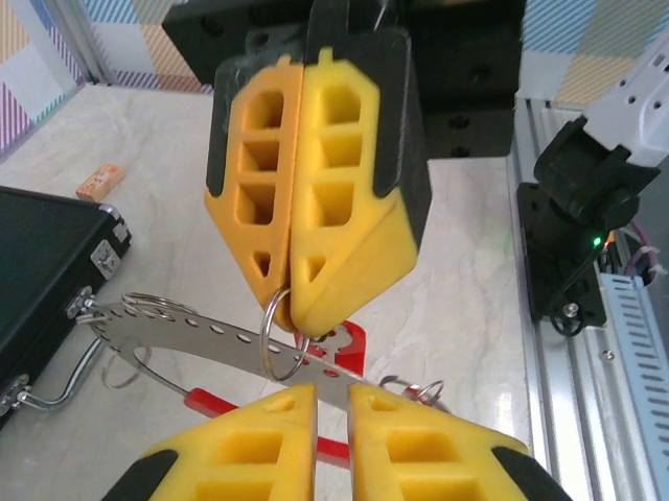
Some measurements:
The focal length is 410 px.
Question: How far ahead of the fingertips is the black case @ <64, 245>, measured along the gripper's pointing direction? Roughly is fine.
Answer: 29 cm forward.

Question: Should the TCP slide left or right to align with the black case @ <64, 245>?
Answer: Going by the photo, left.

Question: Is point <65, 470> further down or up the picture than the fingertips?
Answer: In the picture, point <65, 470> appears further down.

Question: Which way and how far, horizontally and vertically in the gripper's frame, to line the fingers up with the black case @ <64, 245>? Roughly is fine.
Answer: Go 26 cm left and 10 cm down.

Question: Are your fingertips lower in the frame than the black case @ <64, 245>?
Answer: Yes.

